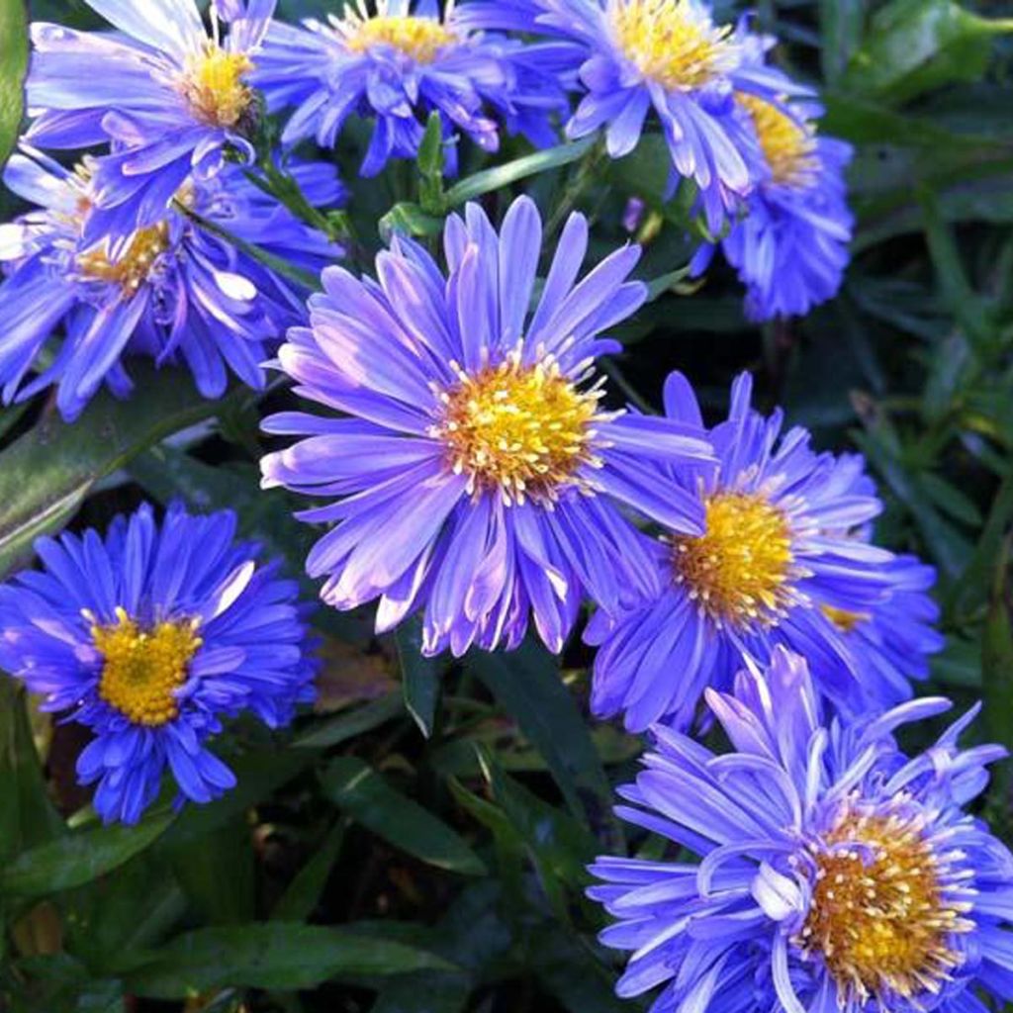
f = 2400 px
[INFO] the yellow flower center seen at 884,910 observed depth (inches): 8
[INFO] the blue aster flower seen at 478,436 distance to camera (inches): 8
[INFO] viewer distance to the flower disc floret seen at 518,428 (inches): 8
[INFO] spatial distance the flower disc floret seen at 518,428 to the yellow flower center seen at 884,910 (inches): 2
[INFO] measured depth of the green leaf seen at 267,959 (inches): 8
